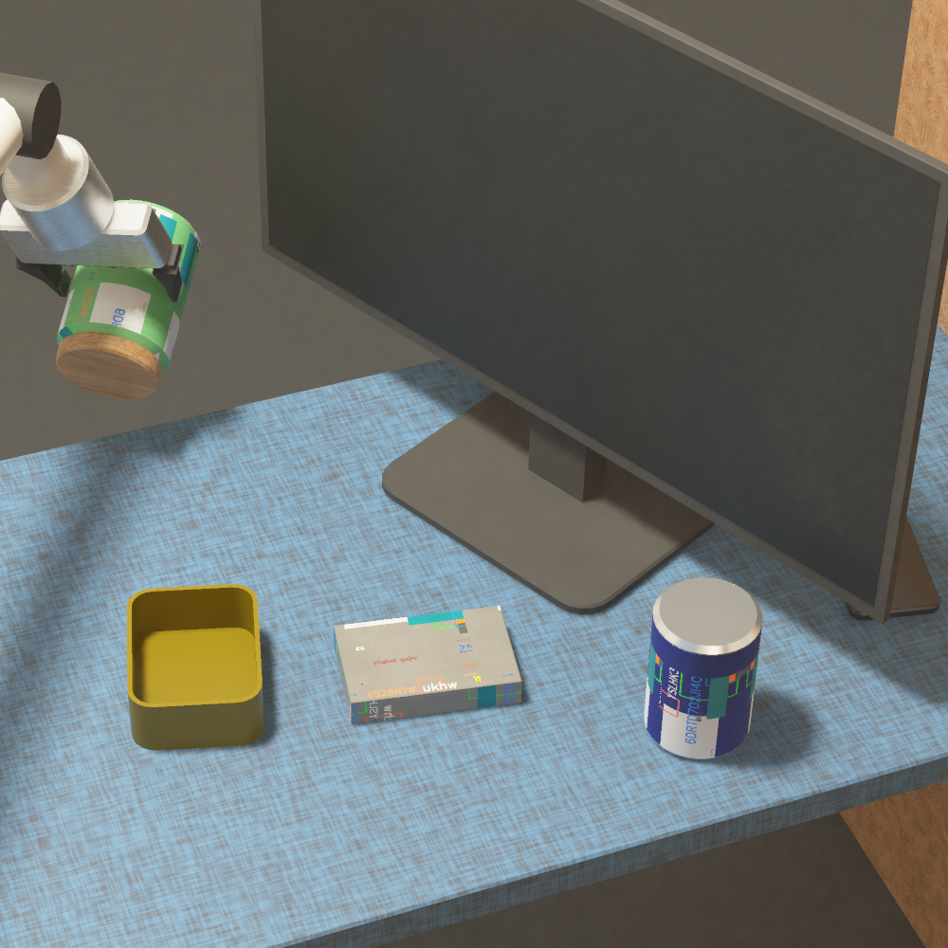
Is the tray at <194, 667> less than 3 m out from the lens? yep
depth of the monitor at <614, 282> 1.99 m
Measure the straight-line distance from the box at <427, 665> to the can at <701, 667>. 0.21 m
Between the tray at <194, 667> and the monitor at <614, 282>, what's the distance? 0.40 m
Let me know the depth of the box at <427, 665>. 2.01 m
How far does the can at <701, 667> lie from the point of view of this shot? 1.91 m
